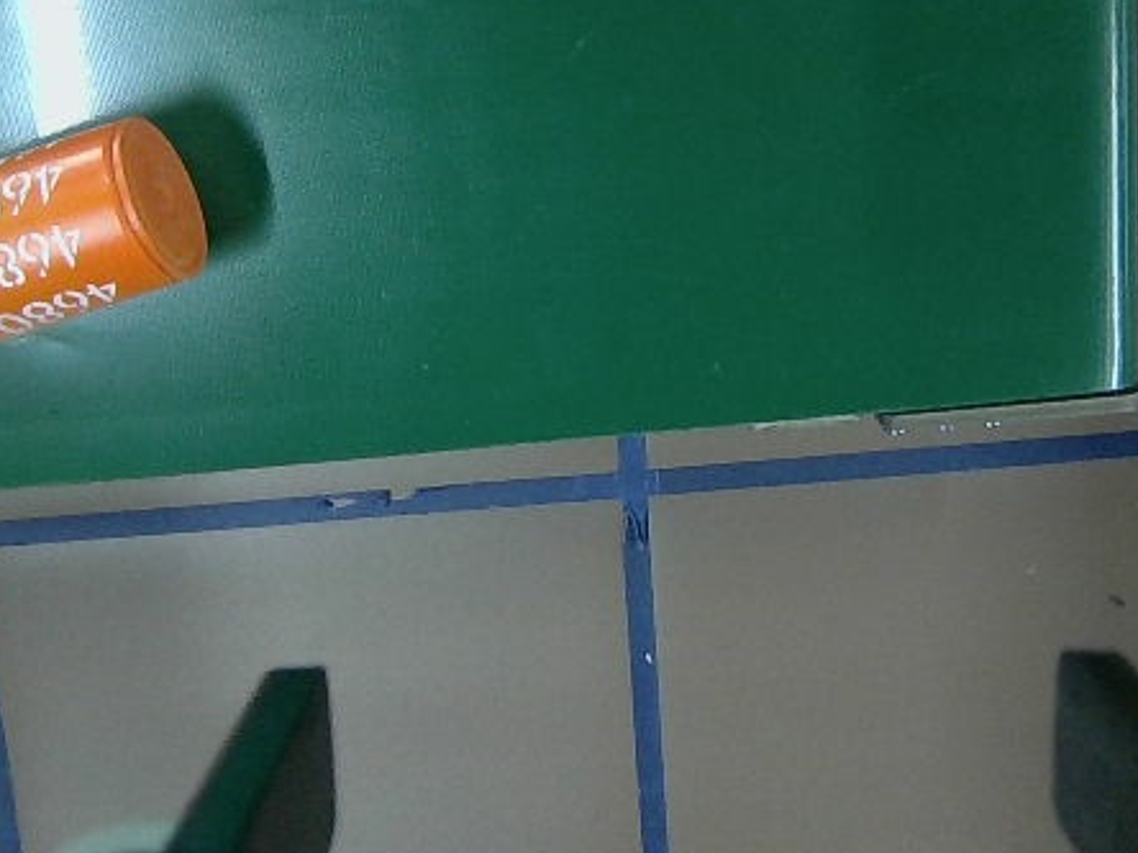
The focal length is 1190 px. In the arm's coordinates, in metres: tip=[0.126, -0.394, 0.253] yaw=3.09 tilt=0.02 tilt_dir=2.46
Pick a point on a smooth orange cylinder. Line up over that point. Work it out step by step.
Smooth orange cylinder: at (19, 244)
Where the gripper would land: (631, 376)
Offset right in the picture ≈ -0.161 m
Offset up in the picture ≈ 0.047 m
Picture right, in the arm's axes = (cos(yaw), sin(yaw)) = (cos(3.09), sin(3.09)) = (-0.999, 0.052)
Picture up, in the arm's axes = (-sin(yaw), cos(yaw)) = (-0.052, -0.999)
Move = offset right × picture right + offset up × picture up = -0.161 × (-0.999, 0.052) + 0.047 × (-0.052, -0.999) = (0.158, -0.055) m
Target = tip + move = (0.126, -0.394) + (0.158, -0.055) = (0.284, -0.449) m
Distance to move = √(0.158² + (-0.055)²) = 0.167 m
Lined up before moving (within 0.02 m)? 0.167 ≥ 0.02, so no
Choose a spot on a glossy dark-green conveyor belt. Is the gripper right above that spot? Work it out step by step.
Glossy dark-green conveyor belt: at (736, 160)
Where the gripper would land: (631, 376)
Offset right in the picture ≈ 0.031 m
Offset up in the picture ≈ 0.063 m
Picture right, in the arm's axes = (cos(yaw), sin(yaw)) = (cos(3.09), sin(3.09)) = (-0.999, 0.052)
Picture up, in the arm's axes = (-sin(yaw), cos(yaw)) = (-0.052, -0.999)
Move = offset right × picture right + offset up × picture up = 0.031 × (-0.999, 0.052) + 0.063 × (-0.052, -0.999) = (-0.034, -0.061) m
Target = tip + move = (0.126, -0.394) + (-0.034, -0.061) = (0.092, -0.455) m
Distance to move = √((-0.034)² + (-0.061)²) = 0.070 m
Lined up (within 0.02 m)? 0.070 ≥ 0.02, so no
